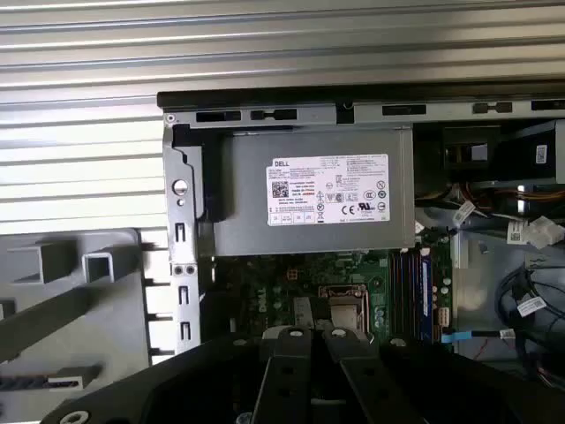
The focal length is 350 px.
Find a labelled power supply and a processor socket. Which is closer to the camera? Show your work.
Labelled power supply: at (309, 199), depth ≈ 22.3 cm
Processor socket: at (341, 300), depth ≈ 36.8 cm
Depths: 22.3 < 36.8
Closer to the camera: labelled power supply
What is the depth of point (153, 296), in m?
0.383
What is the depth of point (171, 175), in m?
0.207
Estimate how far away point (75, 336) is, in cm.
37.8
